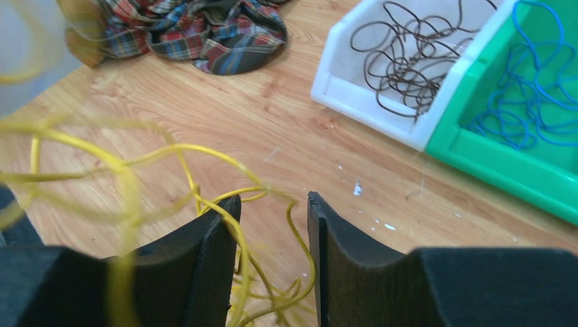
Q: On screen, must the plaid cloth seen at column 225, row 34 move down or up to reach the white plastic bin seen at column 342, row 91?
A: down
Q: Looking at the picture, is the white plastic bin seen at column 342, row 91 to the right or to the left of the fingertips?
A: right
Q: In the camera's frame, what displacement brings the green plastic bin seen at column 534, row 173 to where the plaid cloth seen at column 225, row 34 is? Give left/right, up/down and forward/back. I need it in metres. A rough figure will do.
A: 0.25 m left; 0.18 m up; 0.20 m forward
